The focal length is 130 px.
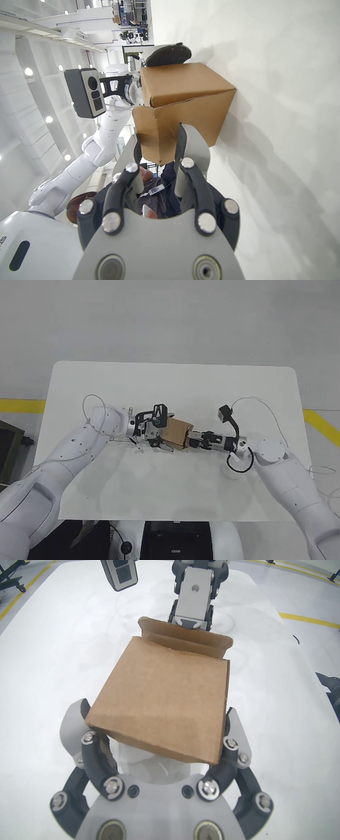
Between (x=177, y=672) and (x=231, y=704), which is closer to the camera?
(x=177, y=672)

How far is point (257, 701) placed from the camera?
17.6 cm

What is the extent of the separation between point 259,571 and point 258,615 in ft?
8.431

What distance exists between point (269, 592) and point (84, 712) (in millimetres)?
2348

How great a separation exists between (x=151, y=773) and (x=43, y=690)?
17.9cm

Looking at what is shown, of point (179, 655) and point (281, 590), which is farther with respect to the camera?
point (281, 590)

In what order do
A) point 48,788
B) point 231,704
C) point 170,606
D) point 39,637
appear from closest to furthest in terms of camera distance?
point 48,788 < point 231,704 < point 39,637 < point 170,606

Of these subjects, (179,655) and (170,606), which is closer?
(179,655)

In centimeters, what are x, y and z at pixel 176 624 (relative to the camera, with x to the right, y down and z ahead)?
(1.1, -5.8, 9.3)

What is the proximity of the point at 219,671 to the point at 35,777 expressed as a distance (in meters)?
0.207

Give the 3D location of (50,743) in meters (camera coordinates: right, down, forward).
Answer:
(-0.128, 0.048, 0.138)

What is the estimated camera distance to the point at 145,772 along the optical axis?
0.436 feet

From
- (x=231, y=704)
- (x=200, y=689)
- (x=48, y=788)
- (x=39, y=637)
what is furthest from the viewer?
(x=39, y=637)

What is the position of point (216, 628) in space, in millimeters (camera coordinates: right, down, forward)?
(103, -142, 238)

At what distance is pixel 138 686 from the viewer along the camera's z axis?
85 millimetres

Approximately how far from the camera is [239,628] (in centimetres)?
24.3

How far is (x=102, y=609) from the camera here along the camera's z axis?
0.791ft

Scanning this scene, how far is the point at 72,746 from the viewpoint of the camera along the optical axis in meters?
0.078

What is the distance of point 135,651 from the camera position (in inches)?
3.91

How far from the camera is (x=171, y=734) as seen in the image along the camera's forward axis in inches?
2.82

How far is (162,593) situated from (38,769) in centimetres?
37.4

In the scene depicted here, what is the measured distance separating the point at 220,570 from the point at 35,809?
27.8cm

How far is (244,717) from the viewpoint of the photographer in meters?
0.165
